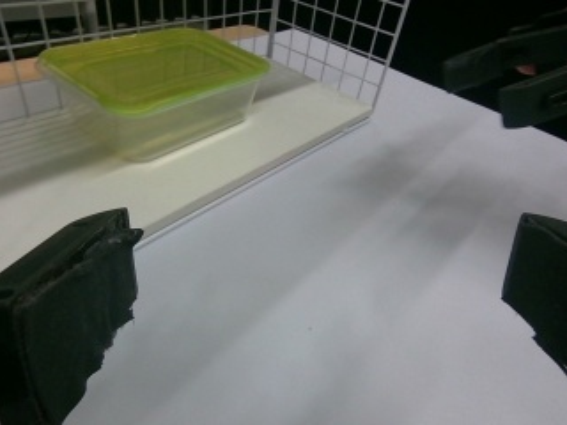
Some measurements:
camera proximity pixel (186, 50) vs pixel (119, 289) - Pixel (119, 289)
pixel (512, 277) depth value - 9cm
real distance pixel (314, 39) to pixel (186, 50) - 32cm
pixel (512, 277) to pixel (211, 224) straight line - 20cm
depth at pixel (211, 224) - 26cm
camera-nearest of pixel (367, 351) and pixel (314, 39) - Pixel (367, 351)
